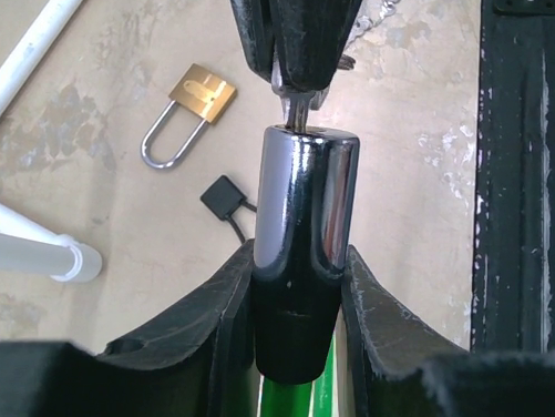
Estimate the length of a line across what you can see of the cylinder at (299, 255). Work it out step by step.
Physical size ≈ 2.1 cm
Edge pixels: (254, 251), (344, 259)
Size in the image = √((344 - 254)² + (259 - 251)²) = 90 px
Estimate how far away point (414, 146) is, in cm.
47.3
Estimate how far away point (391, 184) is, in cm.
46.6
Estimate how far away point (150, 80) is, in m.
0.51
